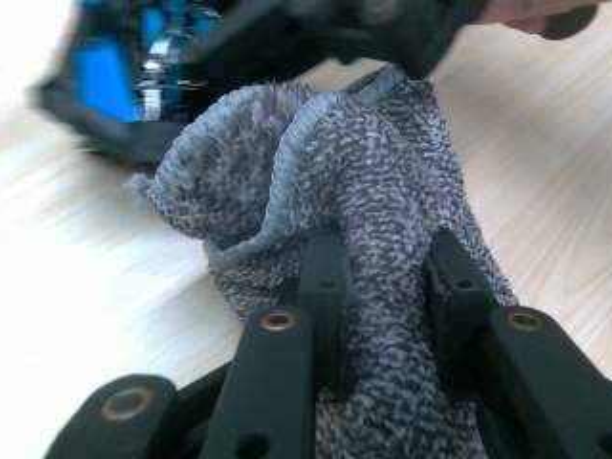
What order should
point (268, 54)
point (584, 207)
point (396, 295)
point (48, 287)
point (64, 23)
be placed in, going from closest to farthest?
point (396, 295) → point (268, 54) → point (48, 287) → point (64, 23) → point (584, 207)

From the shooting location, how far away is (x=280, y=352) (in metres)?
0.061

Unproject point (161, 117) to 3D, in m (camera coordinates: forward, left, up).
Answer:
(0.127, 0.042, 0.033)

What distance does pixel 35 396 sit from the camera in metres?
0.121

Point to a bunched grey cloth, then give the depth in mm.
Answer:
(354,192), 87 mm

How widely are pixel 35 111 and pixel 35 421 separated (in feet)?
0.324

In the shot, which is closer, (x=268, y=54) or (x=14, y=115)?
(x=268, y=54)

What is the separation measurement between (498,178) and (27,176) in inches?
7.14

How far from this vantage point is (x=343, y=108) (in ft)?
0.285

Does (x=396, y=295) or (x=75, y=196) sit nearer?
(x=396, y=295)

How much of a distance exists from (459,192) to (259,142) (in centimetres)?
4.9

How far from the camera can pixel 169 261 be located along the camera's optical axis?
0.460 ft

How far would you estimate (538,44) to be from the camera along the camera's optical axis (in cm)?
22.0

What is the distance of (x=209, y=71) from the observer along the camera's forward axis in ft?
0.375

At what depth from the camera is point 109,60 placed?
0.129 metres

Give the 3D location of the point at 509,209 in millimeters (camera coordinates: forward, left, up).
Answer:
(177, -91, 9)

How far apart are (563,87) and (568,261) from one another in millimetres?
102

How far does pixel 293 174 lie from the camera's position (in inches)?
3.38
